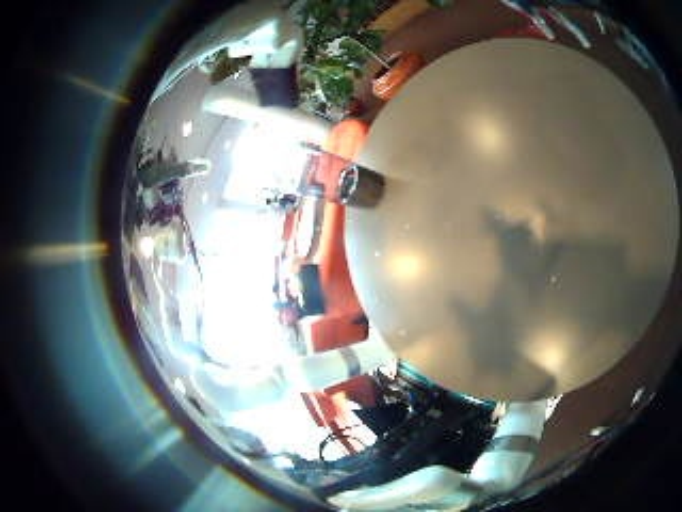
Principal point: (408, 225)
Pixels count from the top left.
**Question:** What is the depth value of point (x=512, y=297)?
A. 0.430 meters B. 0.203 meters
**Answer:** B

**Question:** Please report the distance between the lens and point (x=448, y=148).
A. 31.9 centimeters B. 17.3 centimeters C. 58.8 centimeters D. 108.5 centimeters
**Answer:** A

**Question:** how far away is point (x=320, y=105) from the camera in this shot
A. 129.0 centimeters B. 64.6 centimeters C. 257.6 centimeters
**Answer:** C

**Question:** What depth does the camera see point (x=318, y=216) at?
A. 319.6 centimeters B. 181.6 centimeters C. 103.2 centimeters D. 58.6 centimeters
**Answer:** B

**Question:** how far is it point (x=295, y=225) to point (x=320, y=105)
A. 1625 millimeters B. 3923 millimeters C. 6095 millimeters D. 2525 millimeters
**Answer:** D

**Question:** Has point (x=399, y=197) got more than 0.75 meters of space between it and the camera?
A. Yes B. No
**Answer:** B

